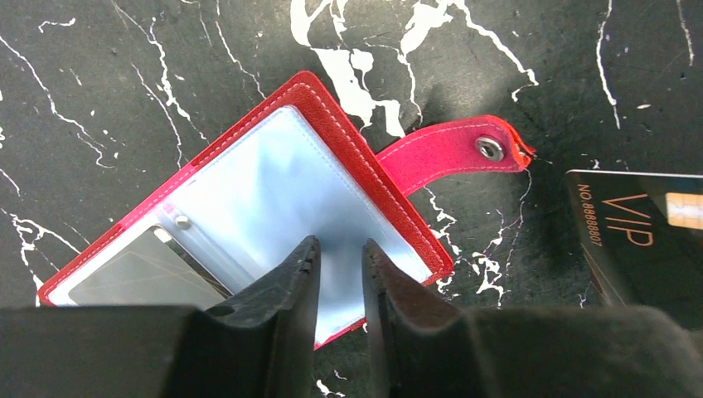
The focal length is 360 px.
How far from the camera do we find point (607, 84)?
0.130 metres

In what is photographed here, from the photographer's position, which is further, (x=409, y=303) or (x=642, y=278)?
(x=642, y=278)

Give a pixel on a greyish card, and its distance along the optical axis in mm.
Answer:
(137, 278), 143 mm

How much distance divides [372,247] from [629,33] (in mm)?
117

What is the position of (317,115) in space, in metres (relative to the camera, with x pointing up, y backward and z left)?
(0.031, -0.129, 0.010)

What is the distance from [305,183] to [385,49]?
0.182 feet

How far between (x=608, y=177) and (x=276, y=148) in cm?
10.2

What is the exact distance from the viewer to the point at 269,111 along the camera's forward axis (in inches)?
5.08

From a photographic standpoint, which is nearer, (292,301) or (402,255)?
(292,301)

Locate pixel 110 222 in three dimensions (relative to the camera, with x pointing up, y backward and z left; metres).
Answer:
(-0.008, -0.150, 0.099)

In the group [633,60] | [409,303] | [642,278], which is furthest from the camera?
[633,60]

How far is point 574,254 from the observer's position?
0.523 ft

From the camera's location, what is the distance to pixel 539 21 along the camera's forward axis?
0.121m

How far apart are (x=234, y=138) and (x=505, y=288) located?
136 millimetres

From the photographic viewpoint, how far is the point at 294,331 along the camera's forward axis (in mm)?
67

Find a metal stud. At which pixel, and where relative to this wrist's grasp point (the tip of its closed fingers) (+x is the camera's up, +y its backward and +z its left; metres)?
(489,148), offset (0.035, 0.035, -0.049)

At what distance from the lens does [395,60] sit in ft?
0.414

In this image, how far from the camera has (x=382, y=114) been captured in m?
0.133

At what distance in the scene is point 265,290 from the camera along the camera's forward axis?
8.9 centimetres
